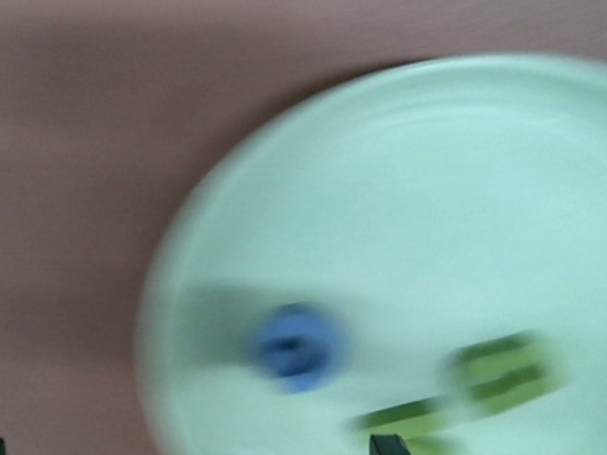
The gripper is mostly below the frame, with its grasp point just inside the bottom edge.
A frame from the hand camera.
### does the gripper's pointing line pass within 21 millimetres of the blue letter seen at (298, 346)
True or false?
False.

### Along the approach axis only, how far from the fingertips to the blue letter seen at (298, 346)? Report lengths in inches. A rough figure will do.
Around 2 inches.

